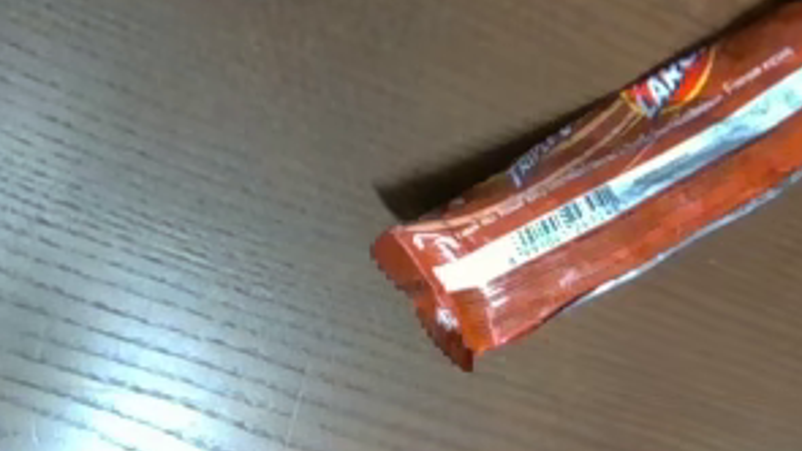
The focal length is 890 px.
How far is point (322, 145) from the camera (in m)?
0.244
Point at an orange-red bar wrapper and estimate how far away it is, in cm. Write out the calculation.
Pixel: (700, 142)
Endpoints: (637, 81), (718, 223)
Apparent size = √((718 − 637)² + (223 − 81)²) = 163 px
Physical size ≈ 4.6 cm
Distance from the camera = focal length × physical size / apparent size = 890 × 4.6 / 163 = 25.1 cm
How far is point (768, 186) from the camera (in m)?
0.247
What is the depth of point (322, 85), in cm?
23.8
